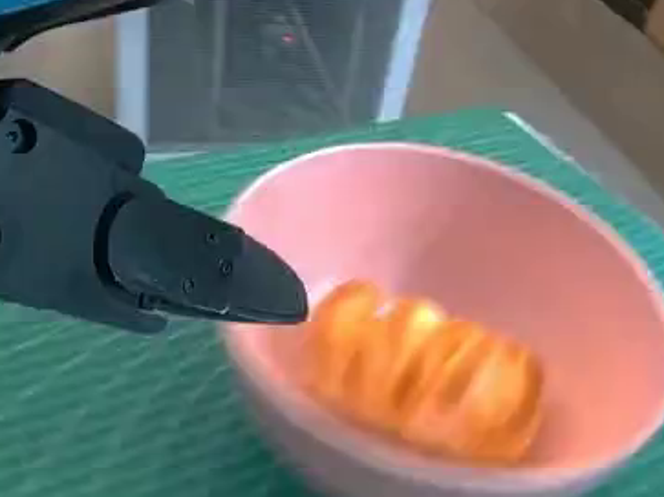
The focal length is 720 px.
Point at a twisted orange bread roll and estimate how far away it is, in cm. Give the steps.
Position in the image: (428, 371)
Edge pixels: (396, 439), (449, 315)
Span in pixels = √((449 - 396)² + (439 - 315)²) = 135 px
Actual span ≈ 6.4 cm
Distance from the camera = focal length · actual span / span in pixels = 720 · 6.4 / 135 = 34.1 cm
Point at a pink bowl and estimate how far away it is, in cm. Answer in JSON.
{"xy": [608, 300], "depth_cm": 33.7}
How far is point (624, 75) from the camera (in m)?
2.32
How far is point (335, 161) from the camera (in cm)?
38.9
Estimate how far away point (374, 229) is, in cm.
40.6
